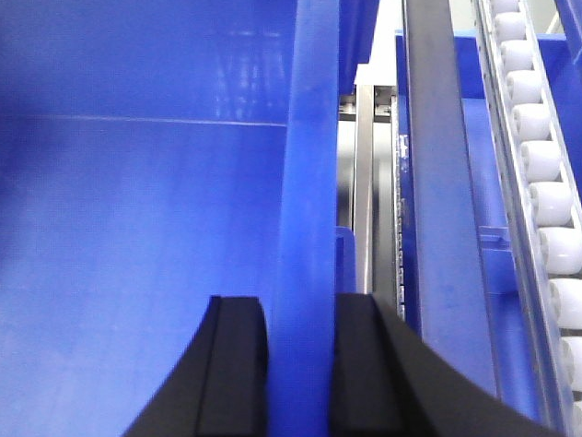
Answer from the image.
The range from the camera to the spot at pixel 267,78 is 0.298 m.
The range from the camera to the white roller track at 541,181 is 0.327 m.
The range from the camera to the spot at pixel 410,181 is 0.302 m.
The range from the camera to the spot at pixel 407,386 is 0.079 m.
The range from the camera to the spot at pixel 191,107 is 0.328 m.
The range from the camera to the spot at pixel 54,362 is 0.272 m.
